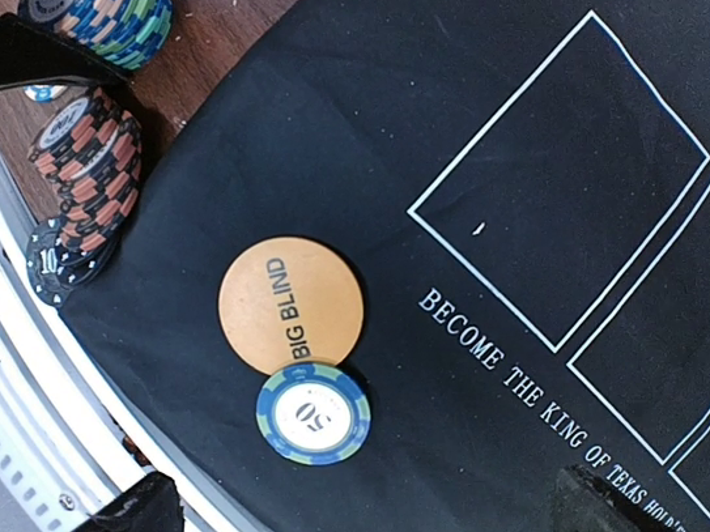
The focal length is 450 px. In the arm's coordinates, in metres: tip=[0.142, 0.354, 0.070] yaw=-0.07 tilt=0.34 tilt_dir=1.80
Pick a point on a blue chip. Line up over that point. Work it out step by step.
Blue chip: at (314, 411)
Spot straight below the gripper: (382, 410)
Offset right in the image ≈ -0.023 m
Offset up in the image ≈ 0.000 m
Image right, in the arm's axes = (cos(yaw), sin(yaw)) = (cos(-0.07), sin(-0.07)) = (0.998, -0.070)
Image up, in the arm's axes = (-sin(yaw), cos(yaw)) = (0.070, 0.998)
Move = offset right × image right + offset up × image up = -0.023 × (0.998, -0.070) + 0.000 × (0.070, 0.998) = (-0.023, 0.002) m
New position = tip + move = (0.142, 0.354) + (-0.023, 0.002) = (0.119, 0.356) m
Length of the move = √((-0.023)² + 0.002²) = 0.023 m
Lined up before moving (within 0.02 m)? 0.023 ≥ 0.02, so no
